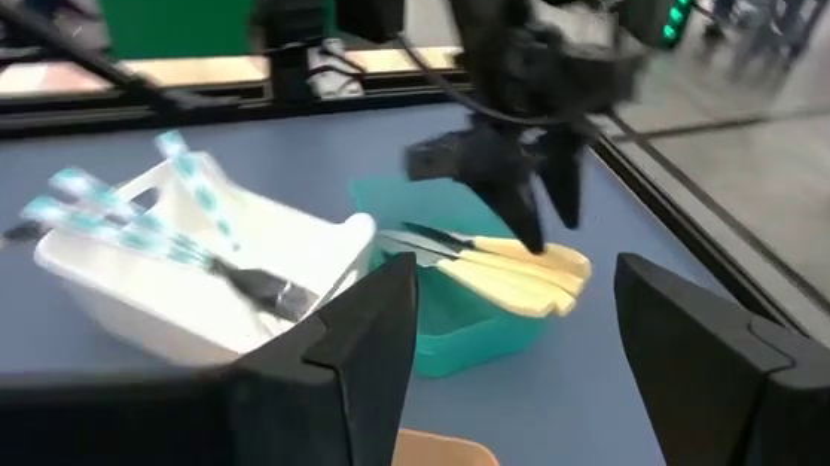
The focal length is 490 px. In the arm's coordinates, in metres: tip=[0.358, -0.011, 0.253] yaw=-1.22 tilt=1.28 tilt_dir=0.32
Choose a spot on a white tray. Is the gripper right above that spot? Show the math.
White tray: at (121, 294)
Where the gripper would land: below the image
Offset right in the image ≈ -0.216 m
Offset up in the image ≈ 0.123 m
Image right, in the arm's axes = (cos(yaw), sin(yaw)) = (cos(-1.22), sin(-1.22)) = (0.344, -0.939)
Image up, in the arm's axes = (-sin(yaw), cos(yaw)) = (0.939, 0.344)
Move = offset right · image right + offset up · image up = -0.216 · (0.344, -0.939) + 0.123 · (0.939, 0.344) = (0.041, 0.245) m
Goal = tip + move = (0.358, -0.011) + (0.041, 0.245) = (0.399, 0.234) m
Length of the move = √(0.041² + 0.245²) = 0.248 m
Lined up (within 0.02 m)? 0.248 ≥ 0.02, so no
